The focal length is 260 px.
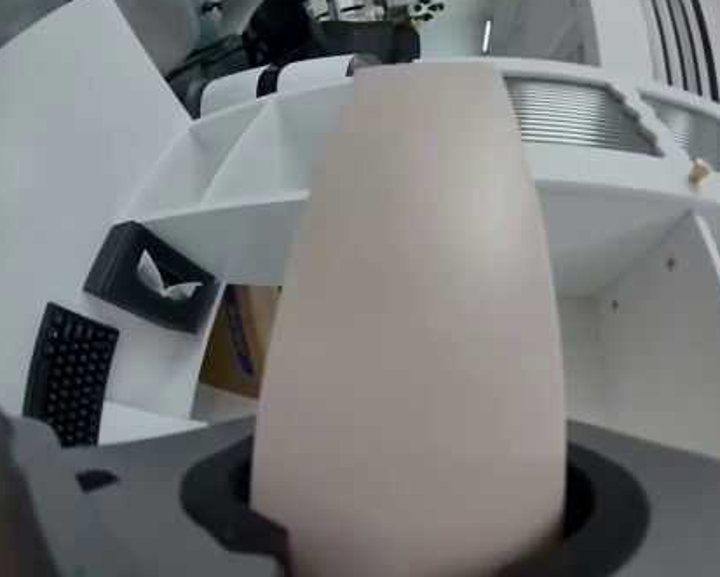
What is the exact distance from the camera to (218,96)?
36.55 inches

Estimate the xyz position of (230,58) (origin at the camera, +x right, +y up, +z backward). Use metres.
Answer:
(-0.834, 1.336, -1.221)

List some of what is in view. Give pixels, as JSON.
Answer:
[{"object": "black keyboard", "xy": [70, 372]}]

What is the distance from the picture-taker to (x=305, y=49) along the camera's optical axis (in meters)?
1.080

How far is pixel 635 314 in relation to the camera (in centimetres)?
22.7

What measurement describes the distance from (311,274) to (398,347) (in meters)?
0.031

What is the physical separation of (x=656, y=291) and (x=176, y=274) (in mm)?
718

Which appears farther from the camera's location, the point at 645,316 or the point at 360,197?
the point at 645,316

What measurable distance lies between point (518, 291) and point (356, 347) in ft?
0.143

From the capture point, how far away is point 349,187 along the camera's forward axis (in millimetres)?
82

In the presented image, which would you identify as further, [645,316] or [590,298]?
[590,298]

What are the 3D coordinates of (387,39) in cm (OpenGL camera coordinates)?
(10.2, 151.1, -122.0)

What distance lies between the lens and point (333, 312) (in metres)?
0.068

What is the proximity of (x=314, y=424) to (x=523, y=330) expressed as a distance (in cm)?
5.5

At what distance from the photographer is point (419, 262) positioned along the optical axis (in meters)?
0.068

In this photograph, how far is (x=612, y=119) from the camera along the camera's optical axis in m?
0.186

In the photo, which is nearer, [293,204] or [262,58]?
[293,204]

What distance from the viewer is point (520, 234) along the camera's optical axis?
0.065 m
